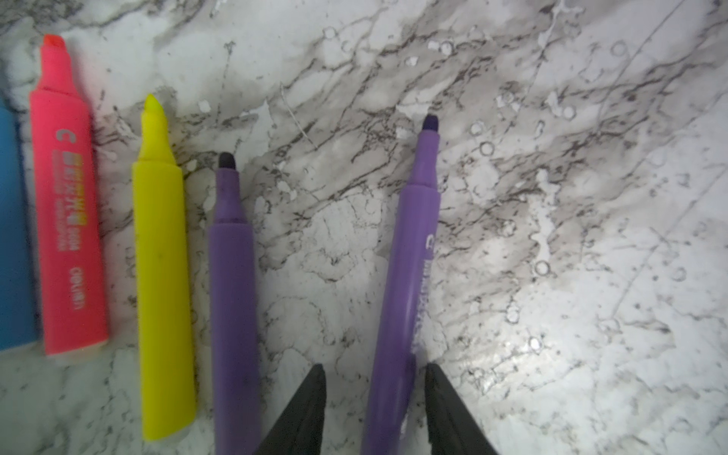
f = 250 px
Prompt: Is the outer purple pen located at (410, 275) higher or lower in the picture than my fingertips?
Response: higher

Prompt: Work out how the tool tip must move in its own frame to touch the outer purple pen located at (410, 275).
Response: 1.3 cm right, 3.7 cm up, 0.8 cm forward

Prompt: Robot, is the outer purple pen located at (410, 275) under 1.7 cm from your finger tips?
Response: no

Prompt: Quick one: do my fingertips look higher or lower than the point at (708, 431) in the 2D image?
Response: higher

